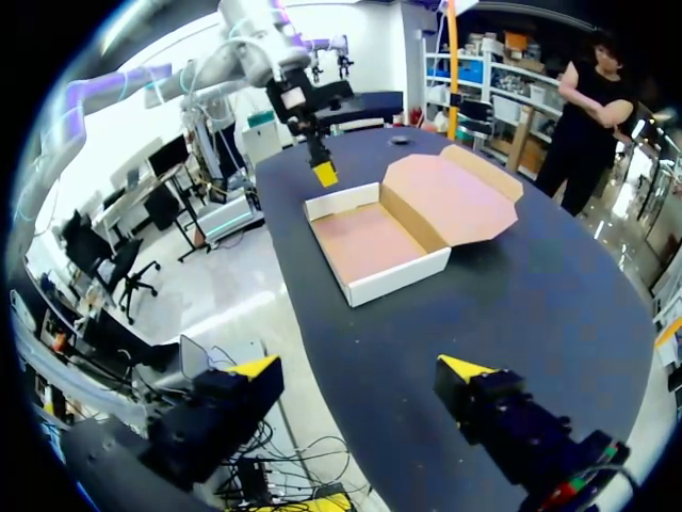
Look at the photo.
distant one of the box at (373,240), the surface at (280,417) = The surface at (280,417).
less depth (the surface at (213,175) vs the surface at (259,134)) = The surface at (213,175).
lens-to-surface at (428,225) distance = 30 cm.
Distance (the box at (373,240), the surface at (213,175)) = 181 cm.
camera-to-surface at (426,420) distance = 18 cm.
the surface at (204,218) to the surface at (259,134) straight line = 150 cm.
